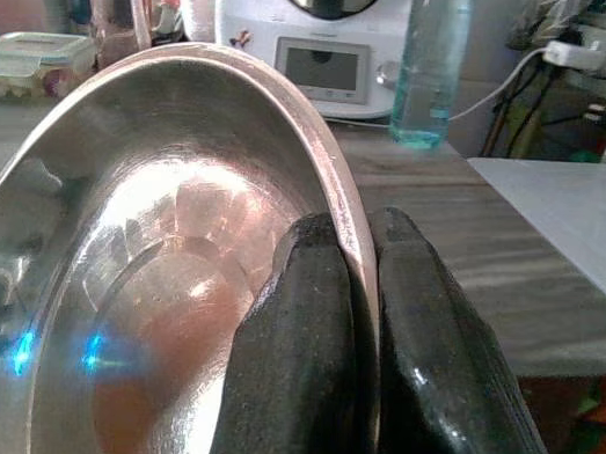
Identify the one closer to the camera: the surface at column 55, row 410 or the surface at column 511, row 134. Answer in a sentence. Pretty sure it's the surface at column 55, row 410.
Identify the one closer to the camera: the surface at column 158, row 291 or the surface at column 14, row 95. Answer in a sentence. Pretty sure it's the surface at column 158, row 291.
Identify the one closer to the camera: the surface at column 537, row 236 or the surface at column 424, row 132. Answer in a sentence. Pretty sure it's the surface at column 537, row 236.
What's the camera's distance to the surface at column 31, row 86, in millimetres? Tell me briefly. 580 millimeters from the camera.
